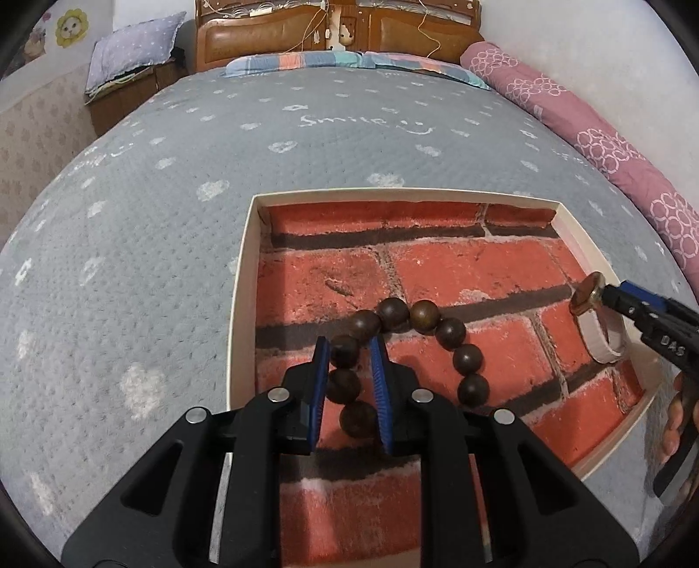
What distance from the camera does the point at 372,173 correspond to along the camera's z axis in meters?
0.29

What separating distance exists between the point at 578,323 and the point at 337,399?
0.21 meters

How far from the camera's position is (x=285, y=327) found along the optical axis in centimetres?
16.2

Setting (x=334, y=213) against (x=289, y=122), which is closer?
(x=334, y=213)

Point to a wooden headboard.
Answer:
[336,31]

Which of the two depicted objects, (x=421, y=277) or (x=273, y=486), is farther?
(x=421, y=277)

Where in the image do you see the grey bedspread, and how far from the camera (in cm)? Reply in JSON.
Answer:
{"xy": [174, 184], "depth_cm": 26.9}

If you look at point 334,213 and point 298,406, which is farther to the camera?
point 334,213

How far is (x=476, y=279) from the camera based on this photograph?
0.643ft

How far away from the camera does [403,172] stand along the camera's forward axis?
293 mm

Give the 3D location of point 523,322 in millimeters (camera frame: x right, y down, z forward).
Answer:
(132, 34, 173)

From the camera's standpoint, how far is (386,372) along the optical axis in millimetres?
89

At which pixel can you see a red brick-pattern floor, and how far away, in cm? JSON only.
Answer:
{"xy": [459, 279], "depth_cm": 19.5}

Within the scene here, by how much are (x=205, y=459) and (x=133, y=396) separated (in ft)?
0.43

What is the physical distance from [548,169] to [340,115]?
40.5 centimetres

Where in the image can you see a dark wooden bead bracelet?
[437,331]

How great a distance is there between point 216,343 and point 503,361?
188mm

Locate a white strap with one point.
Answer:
(594, 318)

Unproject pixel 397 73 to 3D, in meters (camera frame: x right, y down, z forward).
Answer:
(0.205, -0.880, 0.900)

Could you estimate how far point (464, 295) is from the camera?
186 millimetres

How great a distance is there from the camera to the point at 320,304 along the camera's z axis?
17.4 cm

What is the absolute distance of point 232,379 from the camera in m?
0.11
